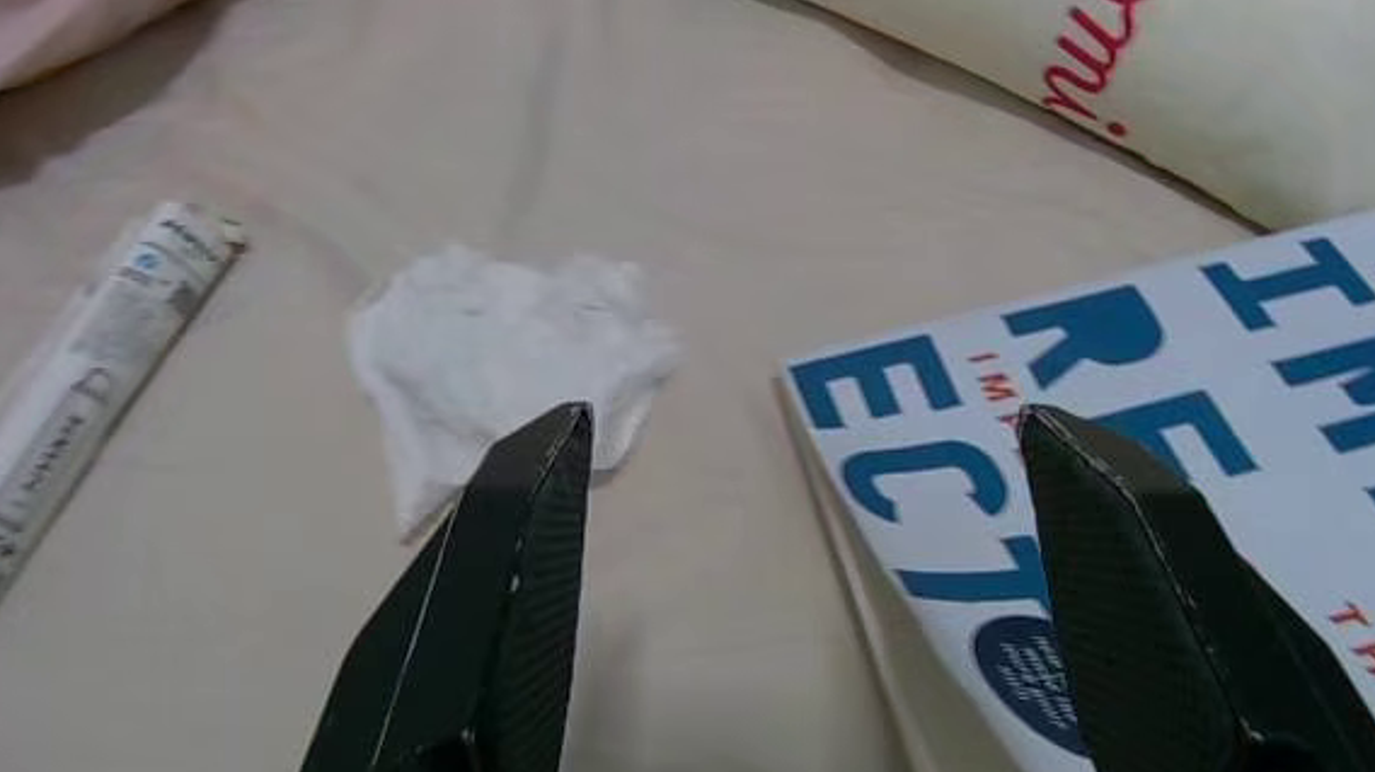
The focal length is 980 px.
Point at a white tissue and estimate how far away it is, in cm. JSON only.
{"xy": [473, 344], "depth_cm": 28.9}
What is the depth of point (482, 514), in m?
0.09
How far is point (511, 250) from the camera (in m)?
0.32
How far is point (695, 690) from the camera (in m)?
0.23
